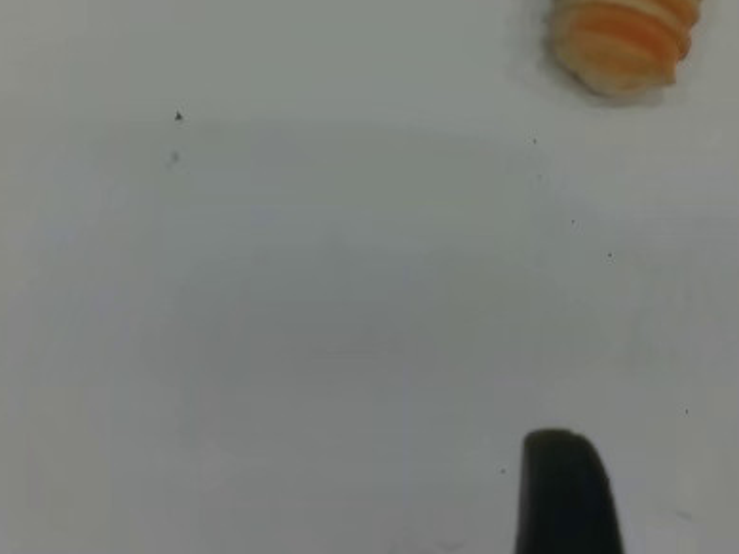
Question: Does the point at x=390, y=97 or the point at x=276, y=541 sit farther from the camera?
Answer: the point at x=390, y=97

Question: Compute the depth of the point at x=597, y=29 in camera coordinates.
Answer: 47.9 centimeters

Question: Say the depth of the point at x=320, y=222.
Answer: 47.7 centimeters

Question: depth of the point at x=511, y=283
Answer: 46.8 centimeters

